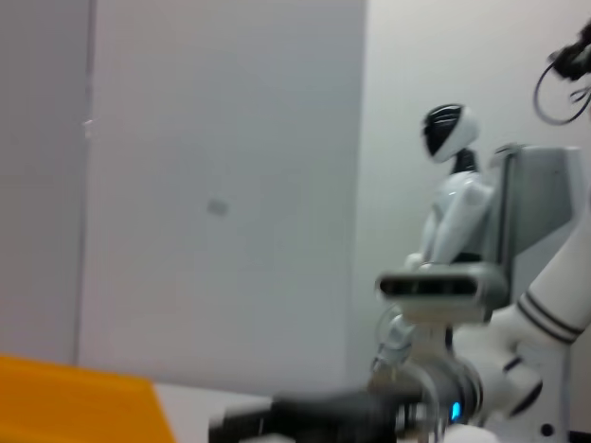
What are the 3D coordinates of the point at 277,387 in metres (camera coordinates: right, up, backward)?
(-0.026, -0.248, -0.861)

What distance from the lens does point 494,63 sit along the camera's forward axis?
254.0 cm

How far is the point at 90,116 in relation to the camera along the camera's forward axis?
2.856 feet

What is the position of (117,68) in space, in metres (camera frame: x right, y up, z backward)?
(-0.264, 0.228, -0.863)

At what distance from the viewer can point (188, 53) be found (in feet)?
2.793

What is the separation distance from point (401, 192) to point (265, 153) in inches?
72.65

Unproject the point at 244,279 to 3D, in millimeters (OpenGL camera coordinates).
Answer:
(-76, -87, -860)

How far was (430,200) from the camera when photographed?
102.61 inches

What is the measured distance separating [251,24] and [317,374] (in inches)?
20.53

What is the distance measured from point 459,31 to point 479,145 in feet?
1.645

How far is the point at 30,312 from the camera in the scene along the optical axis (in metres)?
0.769

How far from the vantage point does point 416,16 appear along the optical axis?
255.6cm

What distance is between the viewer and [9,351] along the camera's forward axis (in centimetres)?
77.5

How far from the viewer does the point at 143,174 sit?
34.20 inches

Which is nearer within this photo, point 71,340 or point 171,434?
point 171,434

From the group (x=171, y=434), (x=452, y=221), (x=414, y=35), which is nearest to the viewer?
(x=171, y=434)

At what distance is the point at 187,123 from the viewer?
0.858 meters

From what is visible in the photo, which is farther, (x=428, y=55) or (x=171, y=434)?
(x=428, y=55)

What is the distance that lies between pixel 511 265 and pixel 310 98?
1432mm

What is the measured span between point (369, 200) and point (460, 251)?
2.331 feet

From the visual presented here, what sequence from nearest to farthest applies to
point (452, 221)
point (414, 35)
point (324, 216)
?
point (324, 216) → point (452, 221) → point (414, 35)

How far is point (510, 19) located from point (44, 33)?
224.1cm

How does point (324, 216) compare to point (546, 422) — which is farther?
point (546, 422)
